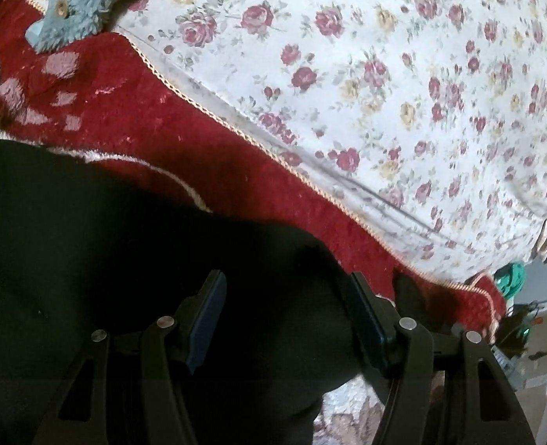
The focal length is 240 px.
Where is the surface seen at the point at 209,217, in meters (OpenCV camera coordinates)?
(-0.042, -0.003, 0.153)

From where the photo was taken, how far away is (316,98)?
191 millimetres

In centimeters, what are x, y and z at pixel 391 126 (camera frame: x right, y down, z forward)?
(11.8, -9.7, 20.8)

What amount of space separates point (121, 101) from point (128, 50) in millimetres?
60

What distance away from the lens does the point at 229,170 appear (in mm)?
187

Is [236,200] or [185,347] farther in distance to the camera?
[236,200]

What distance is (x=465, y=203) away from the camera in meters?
0.282

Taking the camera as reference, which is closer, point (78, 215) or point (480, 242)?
point (78, 215)

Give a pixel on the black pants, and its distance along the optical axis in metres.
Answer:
(92, 268), 0.099 metres

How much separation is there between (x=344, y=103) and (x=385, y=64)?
6.0cm

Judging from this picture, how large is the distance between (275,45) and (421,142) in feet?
0.603

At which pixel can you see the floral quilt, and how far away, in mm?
(405, 79), 182 mm

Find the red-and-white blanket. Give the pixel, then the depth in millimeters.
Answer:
(139,118), 149 millimeters

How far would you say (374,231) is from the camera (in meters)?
0.309

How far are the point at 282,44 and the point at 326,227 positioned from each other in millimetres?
177

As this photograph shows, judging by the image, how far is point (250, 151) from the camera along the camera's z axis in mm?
213

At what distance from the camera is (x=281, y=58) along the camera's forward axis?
0.168 metres

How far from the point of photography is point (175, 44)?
15.4 centimetres

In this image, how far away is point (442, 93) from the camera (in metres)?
0.193

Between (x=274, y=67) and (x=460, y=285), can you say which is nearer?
(x=274, y=67)
